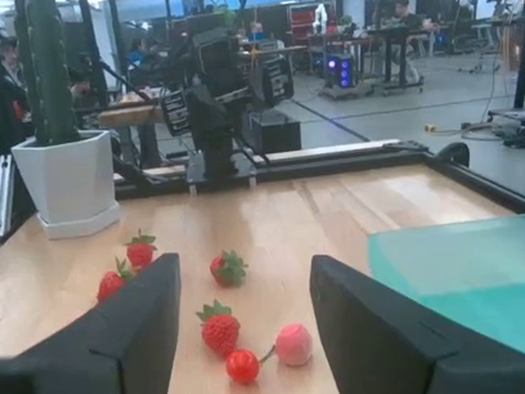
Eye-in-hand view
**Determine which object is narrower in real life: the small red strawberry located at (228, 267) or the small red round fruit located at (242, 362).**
small red round fruit

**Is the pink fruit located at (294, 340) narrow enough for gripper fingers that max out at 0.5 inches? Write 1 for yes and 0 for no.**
0

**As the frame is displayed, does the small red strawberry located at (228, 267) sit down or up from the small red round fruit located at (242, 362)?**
up

